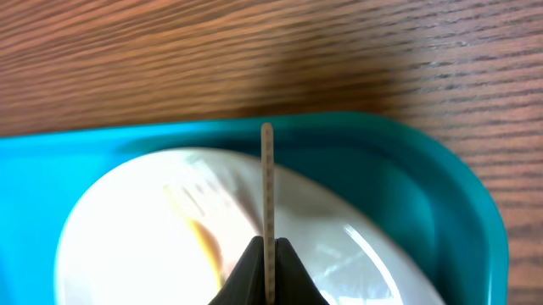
Q: what is distance of the spot at pixel (x=52, y=95) to the camera
(Unit: mm) Answer in JSON.
A: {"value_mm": 150}
Q: Which is further off, the spot at pixel (x=305, y=26) or the spot at pixel (x=92, y=269)? Answer in JSON.
A: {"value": "spot at pixel (x=92, y=269)"}
Q: depth from camera for the spot at pixel (x=436, y=282)
(Unit: mm) Answer in JSON.
A: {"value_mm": 101}
